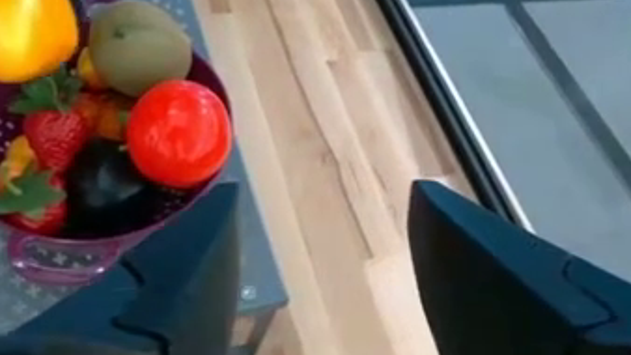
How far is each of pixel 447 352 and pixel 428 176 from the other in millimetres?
529

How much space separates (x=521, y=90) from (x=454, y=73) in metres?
0.23

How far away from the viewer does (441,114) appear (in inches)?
25.74

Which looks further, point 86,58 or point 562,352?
point 86,58

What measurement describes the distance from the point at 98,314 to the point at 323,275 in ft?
1.56

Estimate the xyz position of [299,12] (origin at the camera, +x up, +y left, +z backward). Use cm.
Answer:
(19.6, 1.9, -70.5)

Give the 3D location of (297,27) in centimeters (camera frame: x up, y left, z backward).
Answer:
(17.4, 2.1, -69.2)

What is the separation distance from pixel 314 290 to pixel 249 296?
16.6cm

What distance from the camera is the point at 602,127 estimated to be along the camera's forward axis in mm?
2011

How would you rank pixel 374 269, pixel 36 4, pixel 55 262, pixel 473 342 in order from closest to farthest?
pixel 473 342 < pixel 36 4 < pixel 55 262 < pixel 374 269

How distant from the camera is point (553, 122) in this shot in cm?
198.0

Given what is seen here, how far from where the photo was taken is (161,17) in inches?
12.47

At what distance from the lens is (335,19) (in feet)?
2.33

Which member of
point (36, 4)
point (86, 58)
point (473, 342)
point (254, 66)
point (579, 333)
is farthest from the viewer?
point (254, 66)

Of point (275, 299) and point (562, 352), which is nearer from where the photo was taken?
point (562, 352)

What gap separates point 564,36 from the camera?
223.3 centimetres

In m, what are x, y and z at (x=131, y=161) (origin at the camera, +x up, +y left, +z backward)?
(0.009, 0.097, -0.315)

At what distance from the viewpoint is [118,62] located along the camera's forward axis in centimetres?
30.9

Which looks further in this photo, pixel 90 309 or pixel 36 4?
pixel 36 4

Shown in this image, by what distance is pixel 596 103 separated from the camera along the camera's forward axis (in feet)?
6.78

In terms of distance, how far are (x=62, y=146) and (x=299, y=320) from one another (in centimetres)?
27.0

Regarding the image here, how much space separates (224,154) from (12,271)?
5.67 inches

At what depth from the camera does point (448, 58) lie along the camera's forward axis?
80.41 inches
